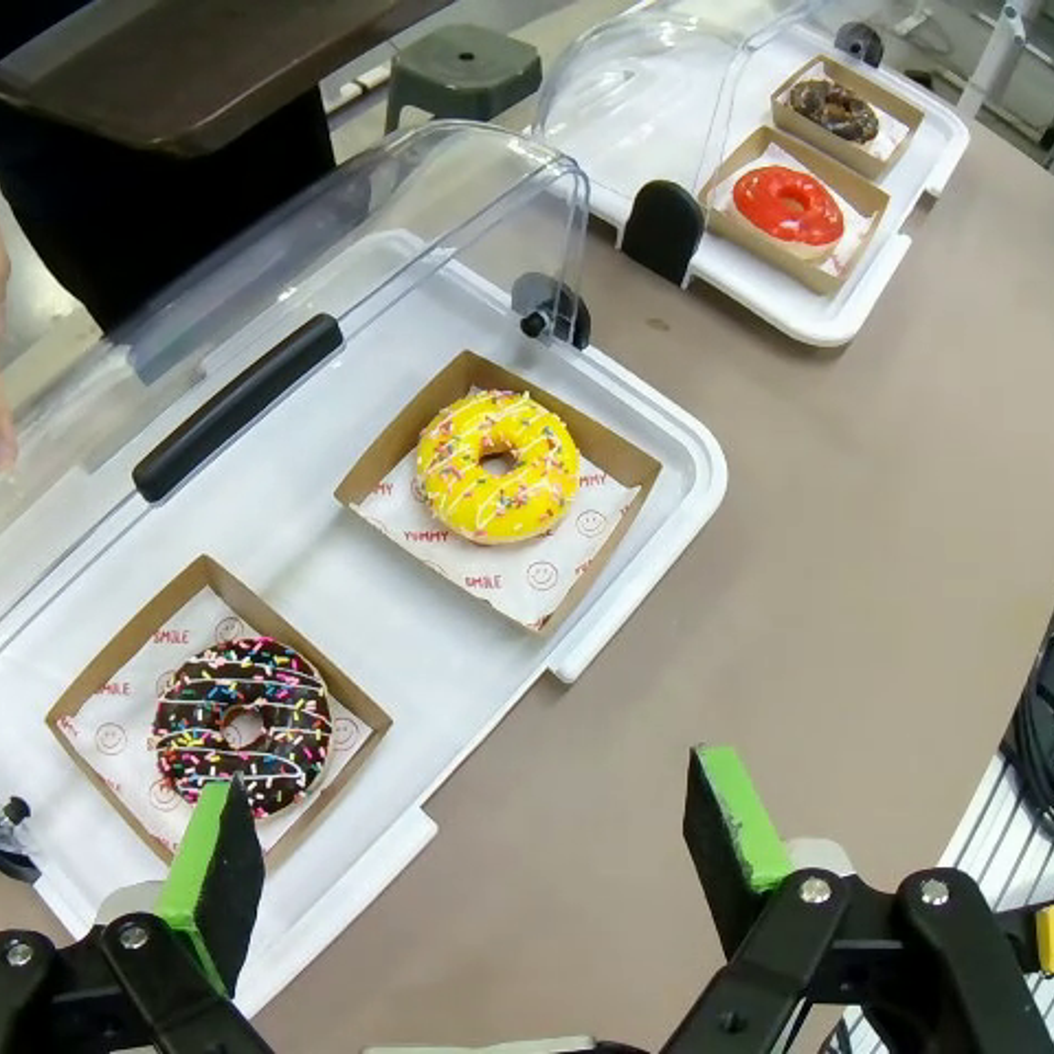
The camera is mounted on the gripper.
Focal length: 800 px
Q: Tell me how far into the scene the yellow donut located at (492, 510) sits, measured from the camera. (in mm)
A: I'd estimate 436 mm.
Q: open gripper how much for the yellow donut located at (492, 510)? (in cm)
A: 9.1 cm, roughly.
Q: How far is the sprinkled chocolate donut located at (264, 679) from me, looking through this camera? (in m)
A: It's roughly 0.384 m from the lens.
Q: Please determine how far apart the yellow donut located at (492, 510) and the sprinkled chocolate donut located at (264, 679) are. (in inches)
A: The distance is about 6.0 in.
